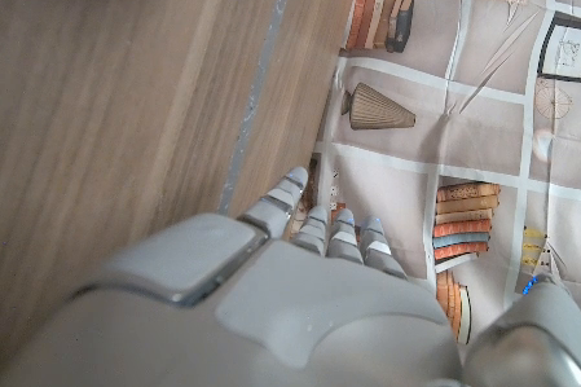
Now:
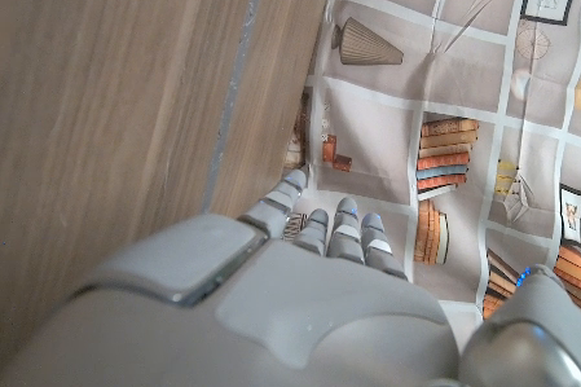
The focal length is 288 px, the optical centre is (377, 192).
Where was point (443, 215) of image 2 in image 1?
[464, 288]
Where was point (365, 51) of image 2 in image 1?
[376, 115]
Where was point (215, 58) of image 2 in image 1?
[205, 168]
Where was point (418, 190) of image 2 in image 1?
[435, 261]
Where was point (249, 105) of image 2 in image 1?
[248, 197]
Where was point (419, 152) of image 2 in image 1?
[435, 218]
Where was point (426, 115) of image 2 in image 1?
[442, 179]
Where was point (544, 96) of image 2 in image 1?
[569, 157]
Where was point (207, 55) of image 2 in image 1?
[195, 168]
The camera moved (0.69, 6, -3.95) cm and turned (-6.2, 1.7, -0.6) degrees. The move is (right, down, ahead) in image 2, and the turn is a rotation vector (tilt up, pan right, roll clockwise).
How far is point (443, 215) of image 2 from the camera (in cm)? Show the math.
In image 1: (464, 288)
Lens distortion: small, but non-square pixels can throw off triangulation
Estimated depth ≈ 56.9 cm
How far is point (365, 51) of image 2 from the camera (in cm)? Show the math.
In image 1: (376, 115)
Lens distortion: small, but non-square pixels can throw off triangulation
Estimated depth ≈ 53.0 cm
